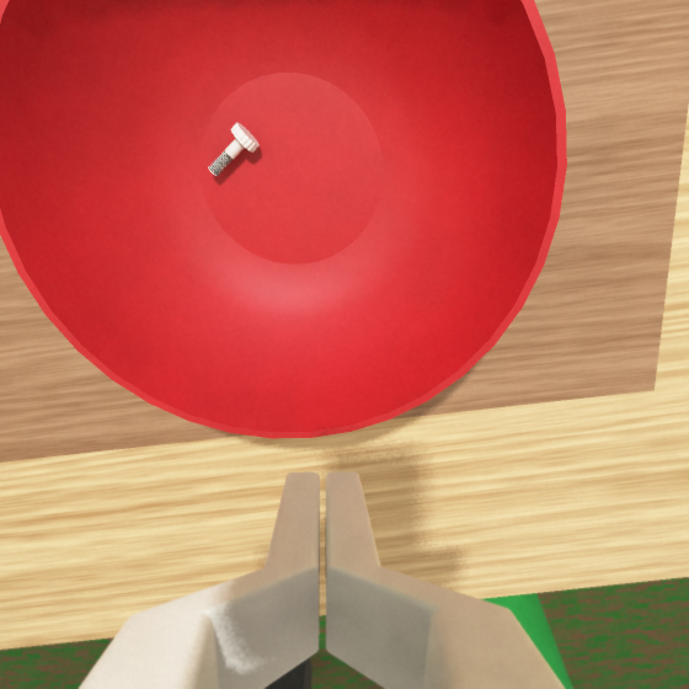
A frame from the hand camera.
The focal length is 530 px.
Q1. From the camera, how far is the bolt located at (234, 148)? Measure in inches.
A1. From the viewpoint of this photo, the bolt located at (234, 148) is 8.4 in away.

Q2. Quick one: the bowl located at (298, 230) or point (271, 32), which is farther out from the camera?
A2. Of point (271, 32) and the bowl located at (298, 230), the one with the larger depth is the bowl located at (298, 230).

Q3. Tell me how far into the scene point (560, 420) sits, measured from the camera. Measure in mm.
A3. Along the camera's viewing axis, point (560, 420) is 280 mm out.

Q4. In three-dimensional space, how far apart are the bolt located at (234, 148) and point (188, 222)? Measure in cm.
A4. The distance separating the bolt located at (234, 148) and point (188, 222) is roughly 3.9 cm.

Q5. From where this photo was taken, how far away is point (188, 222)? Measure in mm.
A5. In camera coordinates, point (188, 222) has a depth of 231 mm.

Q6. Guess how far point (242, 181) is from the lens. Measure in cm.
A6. The estimated depth of point (242, 181) from the camera is 22.7 cm.

